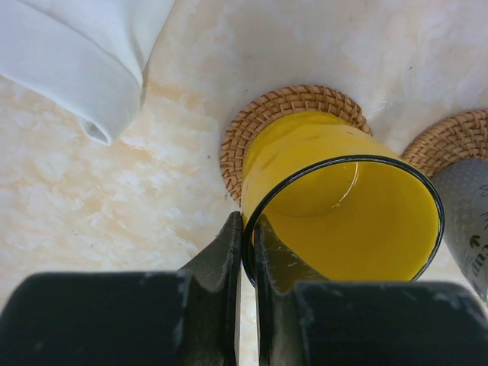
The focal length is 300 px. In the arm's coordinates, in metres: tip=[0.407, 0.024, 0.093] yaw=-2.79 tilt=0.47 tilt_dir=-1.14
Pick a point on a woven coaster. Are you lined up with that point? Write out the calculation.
Woven coaster: at (458, 139)
Where the gripper would land: (255, 169)
Offset right in the picture ≈ 0.137 m
Offset up in the picture ≈ 0.023 m
Picture right, in the arm's axes = (cos(yaw), sin(yaw)) = (cos(-2.79), sin(-2.79)) = (-0.939, -0.344)
Picture up, in the arm's axes = (-sin(yaw), cos(yaw)) = (0.344, -0.939)
Move = offset right * picture right + offset up * picture up = 0.137 * (-0.939, -0.344) + 0.023 * (0.344, -0.939) = (-0.121, -0.069) m
New position = tip + move = (0.407, 0.024) + (-0.121, -0.069) = (0.286, -0.045) m
Length of the move = sqrt((-0.121)^2 + (-0.069)^2) = 0.139 m
Lined up (within 0.02 m)? 0.139 >= 0.02, so no
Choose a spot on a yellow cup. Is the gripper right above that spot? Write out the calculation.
Yellow cup: at (354, 211)
Where the gripper would land: (255, 169)
Offset right in the picture ≈ 0.065 m
Offset up in the picture ≈ -0.017 m
Picture right, in the arm's axes = (cos(yaw), sin(yaw)) = (cos(-2.79), sin(-2.79)) = (-0.939, -0.344)
Picture up, in the arm's axes = (-sin(yaw), cos(yaw)) = (0.344, -0.939)
Move = offset right * picture right + offset up * picture up = 0.065 * (-0.939, -0.344) + (-0.017) * (0.344, -0.939) = (-0.067, -0.006) m
New position = tip + move = (0.407, 0.024) + (-0.067, -0.006) = (0.340, 0.018) m
Length of the move = sqrt((-0.067)^2 + (-0.006)^2) = 0.067 m
Lined up (within 0.02 m)? 0.067 >= 0.02, so no
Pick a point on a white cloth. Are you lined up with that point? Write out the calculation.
White cloth: at (80, 52)
Where the gripper would land: (255, 169)
Offset right in the picture ≈ -0.092 m
Offset up in the picture ≈ 0.080 m
Picture right, in the arm's axes = (cos(yaw), sin(yaw)) = (cos(-2.79), sin(-2.79)) = (-0.939, -0.344)
Picture up, in the arm's axes = (-sin(yaw), cos(yaw)) = (0.344, -0.939)
Move = offset right * picture right + offset up * picture up = -0.092 * (-0.939, -0.344) + 0.080 * (0.344, -0.939) = (0.114, -0.043) m
New position = tip + move = (0.407, 0.024) + (0.114, -0.043) = (0.521, -0.019) m
Length of the move = sqrt(0.114^2 + (-0.043)^2) = 0.122 m
Lined up (within 0.02 m)? 0.122 >= 0.02, so no
